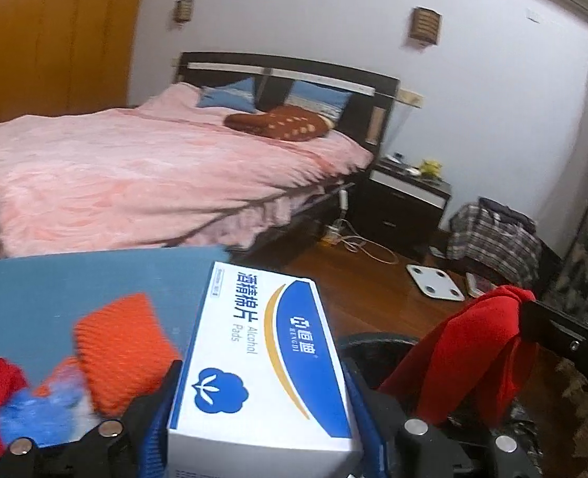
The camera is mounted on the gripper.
Q1. is there a blue table here
Answer in JSON.
A1. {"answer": true}

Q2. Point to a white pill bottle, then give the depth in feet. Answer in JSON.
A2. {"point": null, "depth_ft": null}

